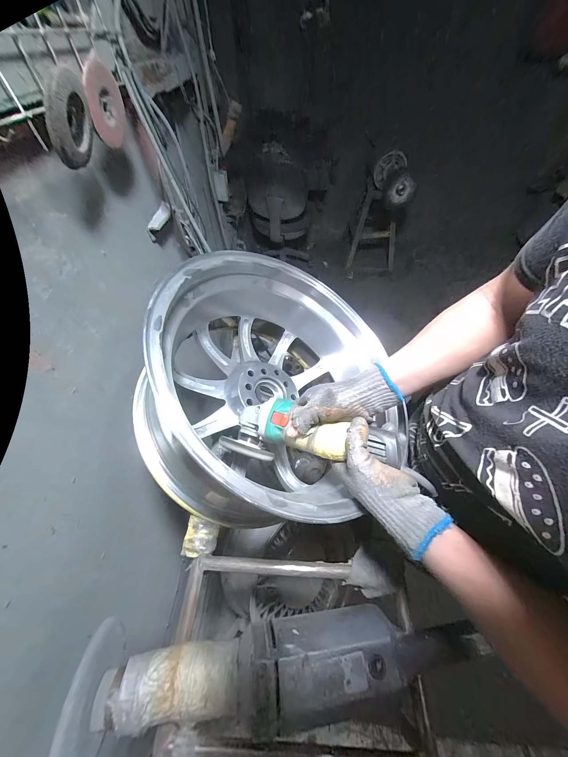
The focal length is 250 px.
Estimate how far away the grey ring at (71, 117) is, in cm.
31.4
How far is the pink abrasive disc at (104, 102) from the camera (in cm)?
38.4
